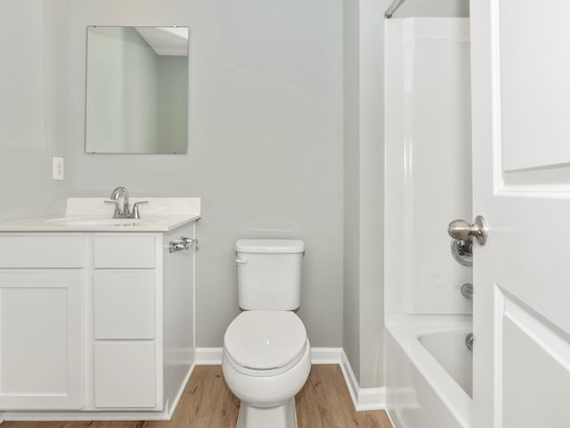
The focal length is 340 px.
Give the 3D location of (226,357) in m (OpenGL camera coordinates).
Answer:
(-0.22, -0.54, -1.31)

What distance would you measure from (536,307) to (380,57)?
1371 mm

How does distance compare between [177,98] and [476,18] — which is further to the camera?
[177,98]

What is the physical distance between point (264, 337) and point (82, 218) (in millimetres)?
1173

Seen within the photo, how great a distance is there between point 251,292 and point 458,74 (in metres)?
1.48

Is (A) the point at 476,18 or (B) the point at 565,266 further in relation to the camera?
(A) the point at 476,18

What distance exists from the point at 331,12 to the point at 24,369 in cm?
232

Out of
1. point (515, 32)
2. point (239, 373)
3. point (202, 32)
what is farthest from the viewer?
point (202, 32)

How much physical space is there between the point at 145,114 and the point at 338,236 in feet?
4.40

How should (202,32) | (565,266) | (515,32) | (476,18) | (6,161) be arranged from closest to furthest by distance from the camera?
(565,266) → (515,32) → (476,18) → (6,161) → (202,32)

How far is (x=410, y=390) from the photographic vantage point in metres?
1.35

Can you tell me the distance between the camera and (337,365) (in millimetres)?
2028

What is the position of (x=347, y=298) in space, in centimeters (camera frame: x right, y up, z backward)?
(34, -46, -193)

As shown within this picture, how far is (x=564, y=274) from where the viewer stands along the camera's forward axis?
497mm

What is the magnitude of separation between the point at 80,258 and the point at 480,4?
152 cm

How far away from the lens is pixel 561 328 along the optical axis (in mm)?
507

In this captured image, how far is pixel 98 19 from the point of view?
1.95m

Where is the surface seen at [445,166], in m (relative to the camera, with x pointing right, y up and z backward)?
(0.77, 0.23, -1.66)

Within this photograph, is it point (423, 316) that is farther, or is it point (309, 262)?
point (309, 262)

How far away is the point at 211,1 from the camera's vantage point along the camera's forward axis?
197cm

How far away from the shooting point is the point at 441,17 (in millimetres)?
1680

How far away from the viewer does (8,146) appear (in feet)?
4.93

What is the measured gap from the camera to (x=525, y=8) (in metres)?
0.57
